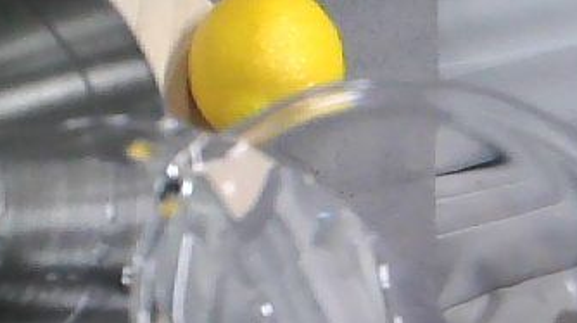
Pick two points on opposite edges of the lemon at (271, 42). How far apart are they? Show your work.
True size ≈ 6.5 cm
Edges: (188, 77), (328, 19)
Size in the image = sqrt((328 - 188)^2 + (77 - 19)^2) = 152 px
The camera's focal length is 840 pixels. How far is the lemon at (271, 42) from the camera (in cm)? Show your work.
Distance = focal length * true size / size in the image = 840 * 6.5 / 152 = 35.9 cm
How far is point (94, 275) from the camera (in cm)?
9.9
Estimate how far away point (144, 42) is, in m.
0.34
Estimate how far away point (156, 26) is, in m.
0.35
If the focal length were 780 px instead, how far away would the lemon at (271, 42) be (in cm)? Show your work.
Distance = focal length * true size / size in the image = 780 * 6.5 / 152 = 33.4 cm
